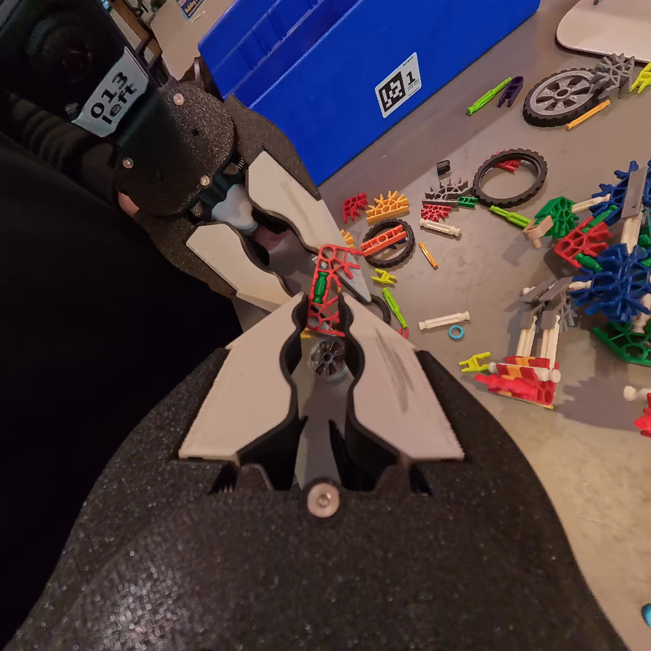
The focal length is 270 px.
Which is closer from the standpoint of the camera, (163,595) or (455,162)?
(163,595)

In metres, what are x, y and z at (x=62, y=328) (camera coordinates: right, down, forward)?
(-0.157, 0.002, 0.164)

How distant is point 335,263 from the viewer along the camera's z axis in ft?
0.502

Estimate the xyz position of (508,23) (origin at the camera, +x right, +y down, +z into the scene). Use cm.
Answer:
(15.7, -26.0, 23.5)

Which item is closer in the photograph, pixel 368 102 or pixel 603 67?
pixel 603 67

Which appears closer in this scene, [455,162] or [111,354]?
[111,354]

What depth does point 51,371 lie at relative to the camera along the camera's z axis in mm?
157

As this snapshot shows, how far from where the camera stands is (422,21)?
0.210 m

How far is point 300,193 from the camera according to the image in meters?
0.151

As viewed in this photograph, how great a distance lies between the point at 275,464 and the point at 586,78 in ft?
1.037

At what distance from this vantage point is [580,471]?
14.1 centimetres

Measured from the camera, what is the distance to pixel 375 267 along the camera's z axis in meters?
0.236

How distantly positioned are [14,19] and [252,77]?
14.03 inches

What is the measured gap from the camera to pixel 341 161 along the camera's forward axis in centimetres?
28.7

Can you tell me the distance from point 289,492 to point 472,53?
36.3 centimetres

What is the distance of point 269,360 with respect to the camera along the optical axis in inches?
3.54

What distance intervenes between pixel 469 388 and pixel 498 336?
3.9 cm

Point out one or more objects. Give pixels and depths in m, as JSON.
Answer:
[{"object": "short green rod", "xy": [319, 285], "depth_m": 0.148}, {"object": "small grey spoked wheel", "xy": [327, 359], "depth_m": 0.229}, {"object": "blue plastic bin", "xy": [352, 70], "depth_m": 0.219}]
